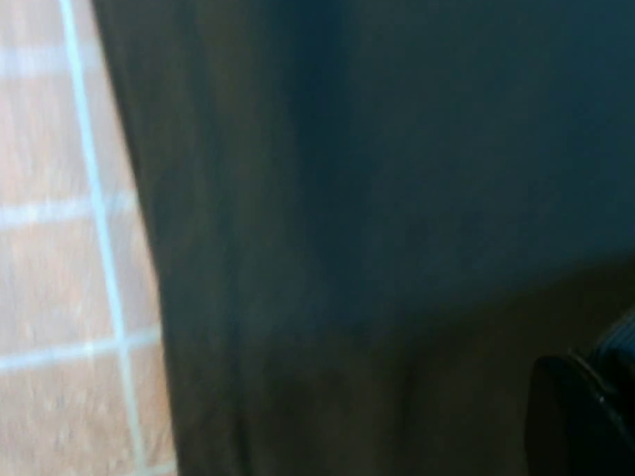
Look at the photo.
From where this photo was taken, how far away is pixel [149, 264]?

Roughly 19.0 cm from the viewpoint.

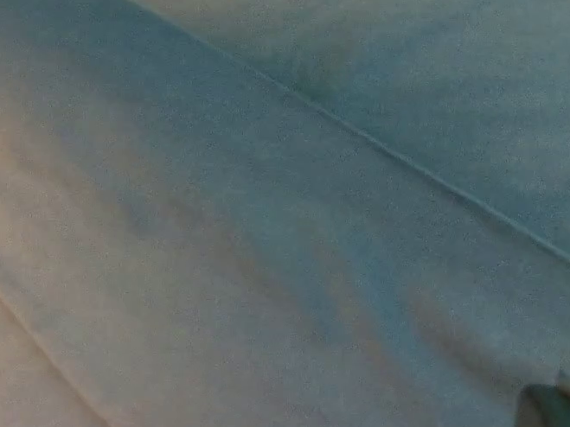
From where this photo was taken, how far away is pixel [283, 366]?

Roughly 34.2 cm from the viewpoint.

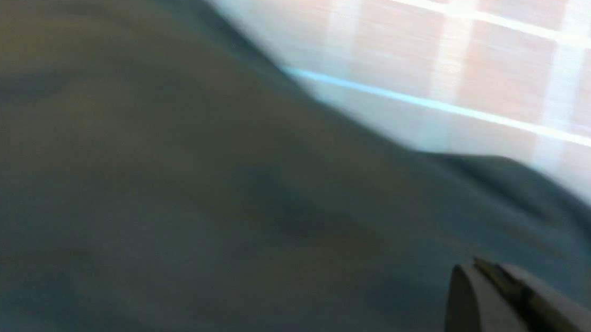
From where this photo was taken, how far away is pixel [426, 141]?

Roughly 20.9 cm from the viewpoint.

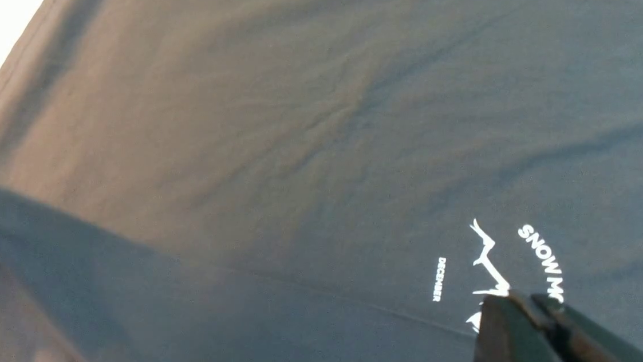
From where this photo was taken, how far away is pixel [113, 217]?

Roughly 39.8 cm from the viewpoint.

